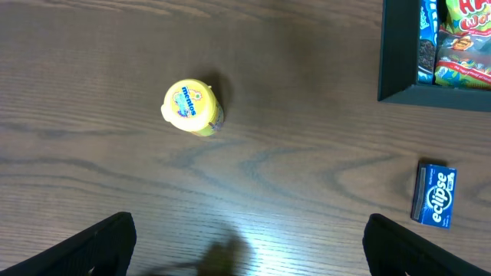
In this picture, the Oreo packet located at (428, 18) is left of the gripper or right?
right
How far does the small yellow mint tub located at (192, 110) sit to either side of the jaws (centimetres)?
left by 5.7
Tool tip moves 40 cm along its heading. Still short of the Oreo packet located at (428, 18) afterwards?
No.
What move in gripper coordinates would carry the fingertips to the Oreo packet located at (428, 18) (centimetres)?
right by 22.7, up by 7.2 and forward by 27.4
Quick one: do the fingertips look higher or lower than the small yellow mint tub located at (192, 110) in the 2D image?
Lower.
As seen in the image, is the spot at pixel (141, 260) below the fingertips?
Yes.
